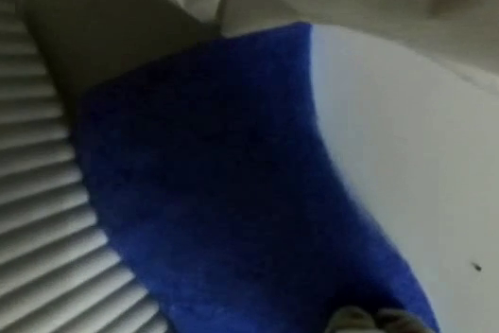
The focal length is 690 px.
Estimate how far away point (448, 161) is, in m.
0.172
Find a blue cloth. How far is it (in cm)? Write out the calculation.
Location: (248, 242)
Endpoints: (127, 265), (336, 174)
Span in the image = √((336 - 127)² + (265 - 174)²) = 228 px
Physical span ≈ 6.1 cm
Depth = focal length · physical span / span in the image = 690 · 6.1 / 228 = 18.5 cm
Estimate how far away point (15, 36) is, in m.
0.185
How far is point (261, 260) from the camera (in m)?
0.173
